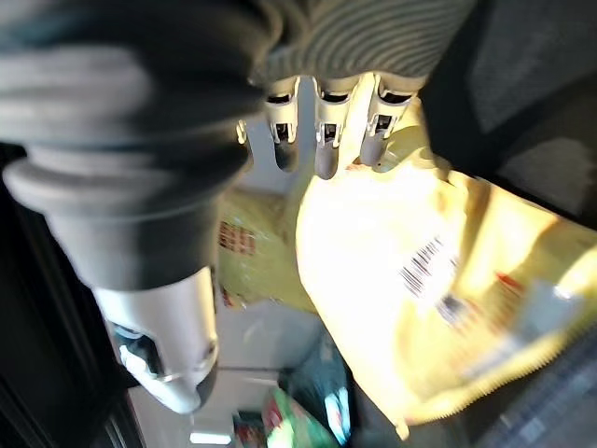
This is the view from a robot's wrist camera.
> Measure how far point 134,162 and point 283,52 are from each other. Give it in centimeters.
Straight line: 4.3 centimeters.
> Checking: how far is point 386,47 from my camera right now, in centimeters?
About 7.4 centimeters.
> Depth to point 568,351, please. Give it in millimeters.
It's roughly 173 millimeters from the lens.
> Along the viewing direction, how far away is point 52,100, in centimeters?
Point 52,100 sits about 4.4 centimeters away.
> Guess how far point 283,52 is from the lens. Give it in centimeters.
I'd say 6.8 centimeters.
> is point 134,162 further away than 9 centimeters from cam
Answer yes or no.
No
